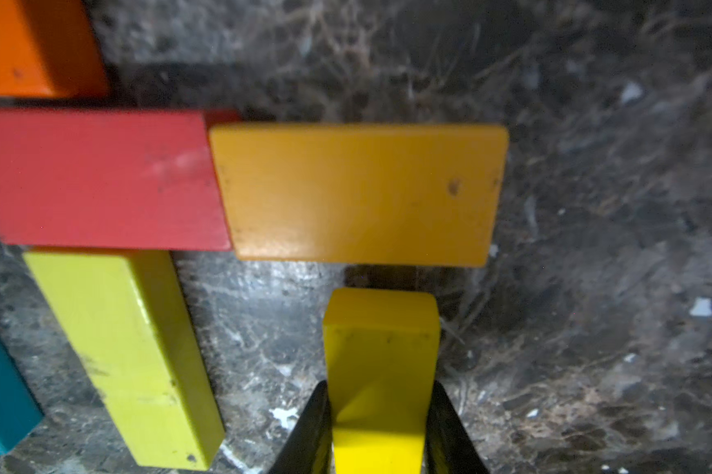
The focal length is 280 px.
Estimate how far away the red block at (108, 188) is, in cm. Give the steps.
Physical span ≈ 3.3 cm
Edges: (108, 247), (109, 110)
Apparent span = √((109 − 108)² + (247 − 110)²) = 137 px
Distance from the camera = focal length × physical span ÷ apparent span = 280 × 3.3 ÷ 137 = 6.7 cm
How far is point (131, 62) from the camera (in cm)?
6.5
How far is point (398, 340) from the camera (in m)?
0.07
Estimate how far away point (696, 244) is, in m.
0.07
